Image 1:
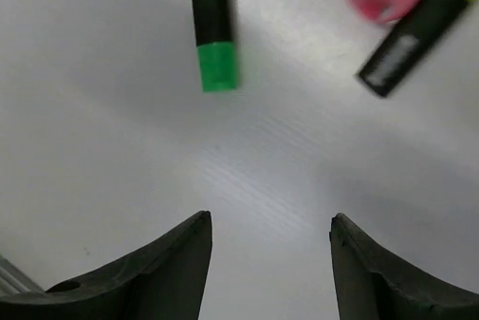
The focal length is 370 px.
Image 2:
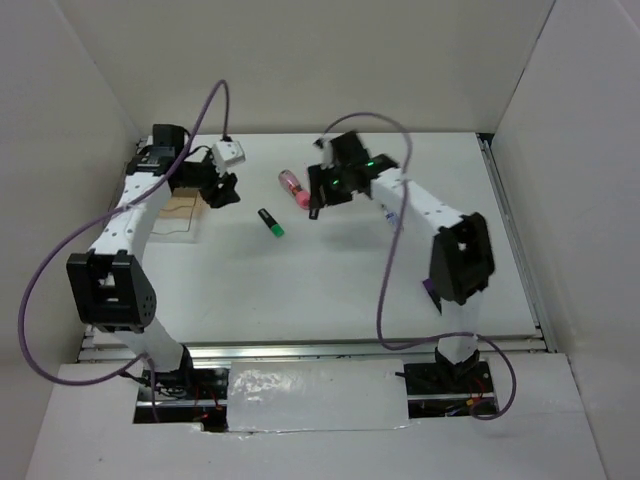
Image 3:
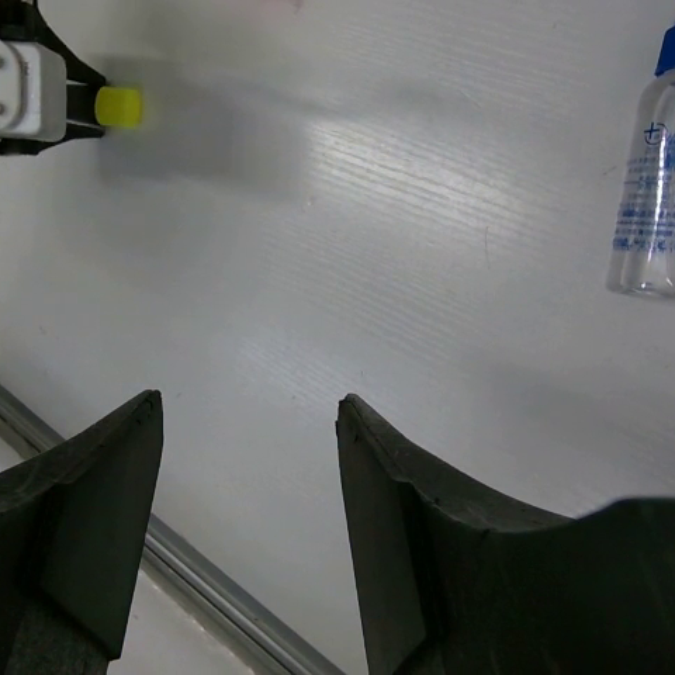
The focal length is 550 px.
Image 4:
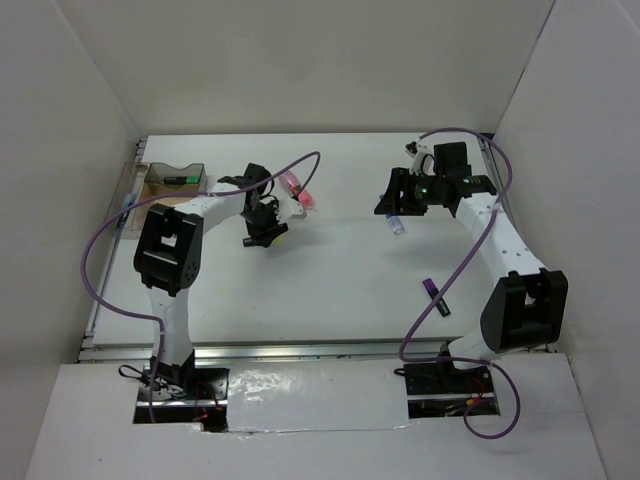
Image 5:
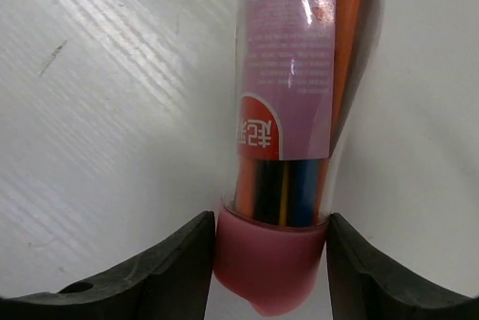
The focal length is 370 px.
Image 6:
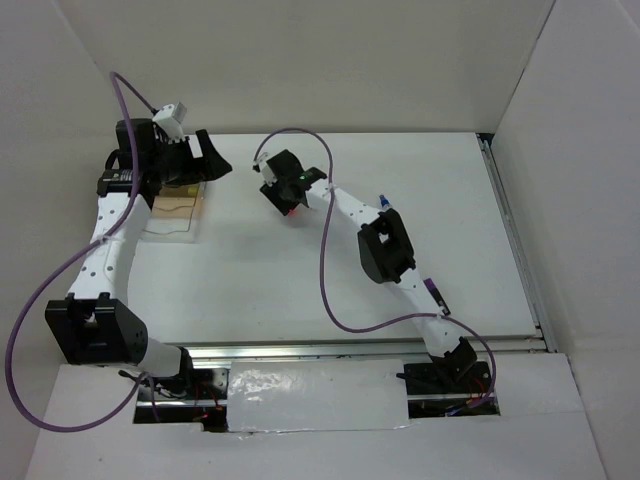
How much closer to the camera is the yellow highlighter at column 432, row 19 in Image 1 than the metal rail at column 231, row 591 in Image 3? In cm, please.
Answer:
20.4 centimeters
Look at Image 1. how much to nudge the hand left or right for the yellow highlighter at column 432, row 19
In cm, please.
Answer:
Right 9.0 centimeters
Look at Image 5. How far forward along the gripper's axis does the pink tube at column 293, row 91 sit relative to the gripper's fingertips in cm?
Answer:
1.0 centimeters
